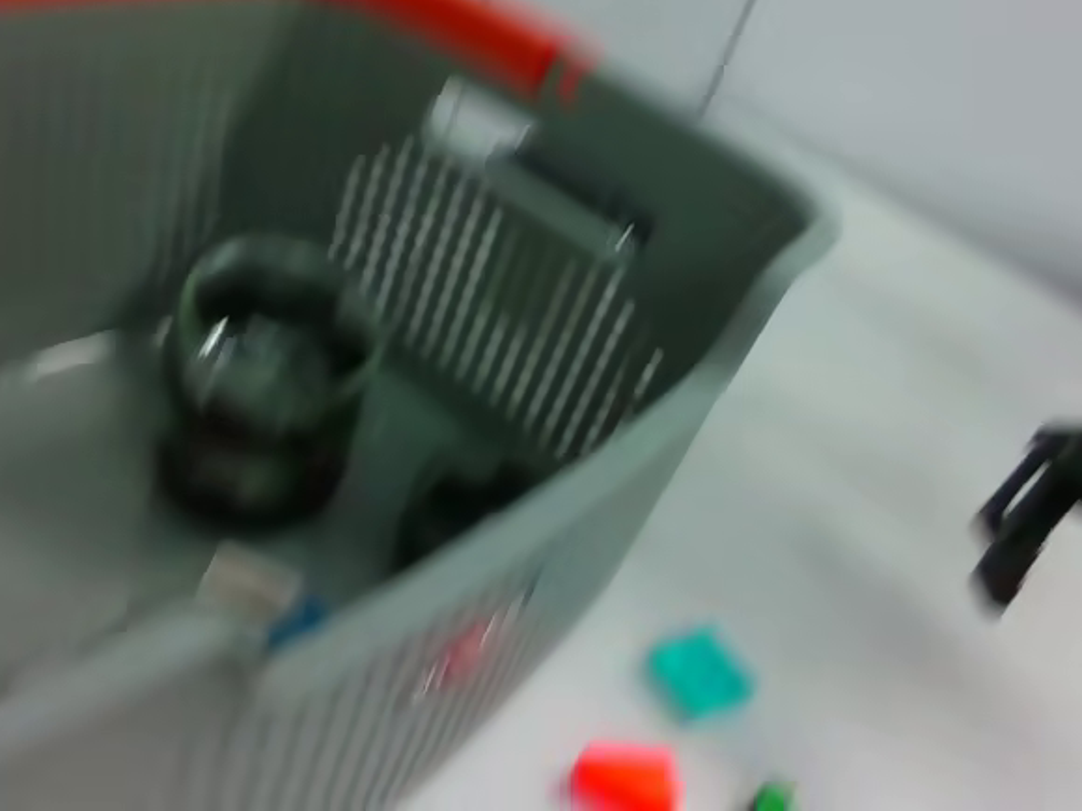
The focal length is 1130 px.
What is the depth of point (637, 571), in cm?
49.5
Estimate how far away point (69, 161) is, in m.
0.431
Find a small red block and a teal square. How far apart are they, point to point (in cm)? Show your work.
Small red block: at (616, 778), depth ≈ 39.0 cm
Teal square: at (698, 675), depth ≈ 44.3 cm
Gap across the image ≈ 4.4 cm
Depth gap = 44.3 - 39.0 = 5.3 cm
Total distance = sqrt(gap across the image^2 + depth gap^2) = sqrt(4.4^2 + 5.3^2) = 6.9 cm
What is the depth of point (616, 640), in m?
0.460
